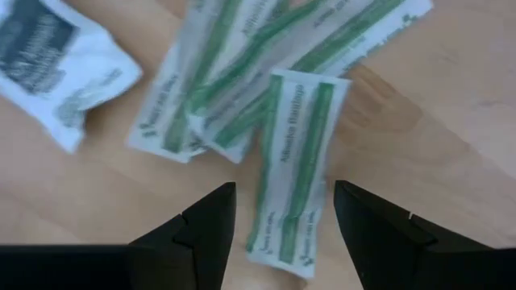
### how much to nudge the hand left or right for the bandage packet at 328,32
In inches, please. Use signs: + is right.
+0.5

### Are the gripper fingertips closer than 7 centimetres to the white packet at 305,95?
Yes

